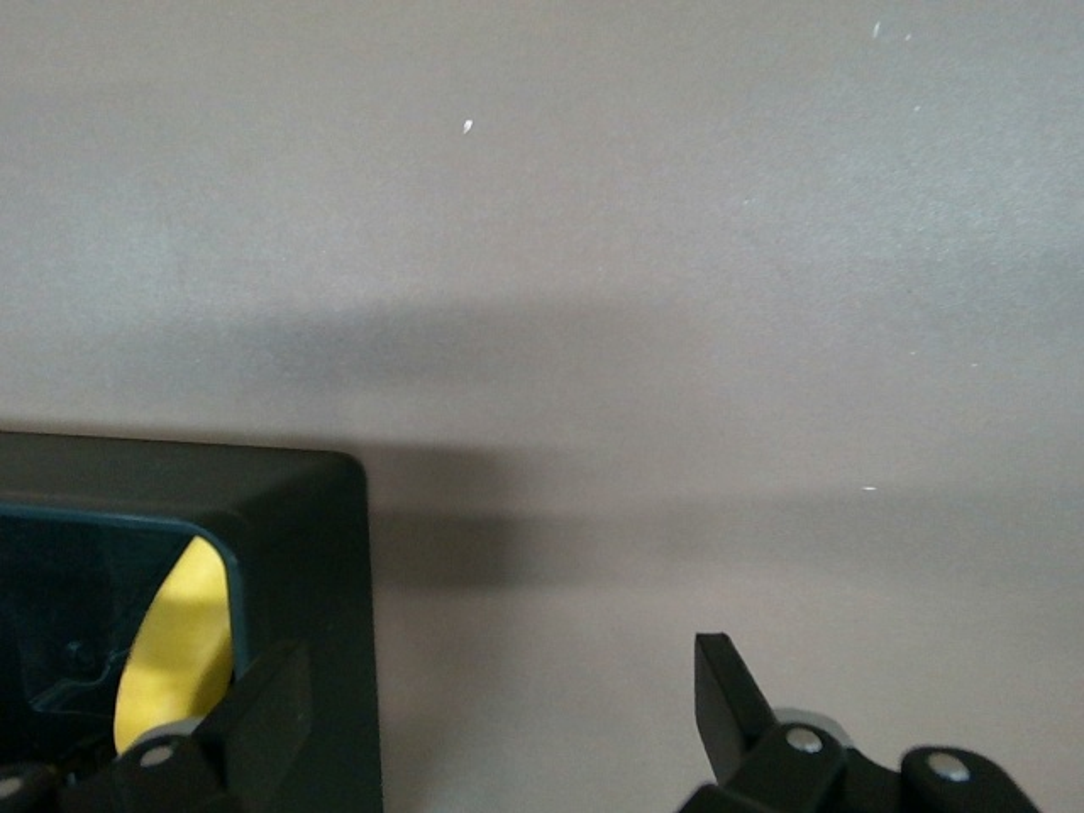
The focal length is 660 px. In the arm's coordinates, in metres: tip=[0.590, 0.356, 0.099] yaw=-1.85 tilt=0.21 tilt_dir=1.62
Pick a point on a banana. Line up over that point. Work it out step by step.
Banana: at (178, 652)
Spot straight below the gripper: (567, 512)
Offset right in the picture ≈ -0.120 m
Offset up in the picture ≈ -0.030 m
Picture right, in the arm's axes = (cos(yaw), sin(yaw)) = (cos(-1.85), sin(-1.85)) = (-0.276, -0.961)
Picture up, in the arm's axes = (-sin(yaw), cos(yaw)) = (0.961, -0.276)
Move = offset right × picture right + offset up × picture up = -0.120 × (-0.276, -0.961) + (-0.030) × (0.961, -0.276) = (0.004, 0.124) m
Goal = tip + move = (0.590, 0.356) + (0.004, 0.124) = (0.594, 0.480) m
Distance to move = √(0.004² + 0.124²) = 0.124 m
Lined up already (within 0.02 m)? 0.124 ≥ 0.02, so no
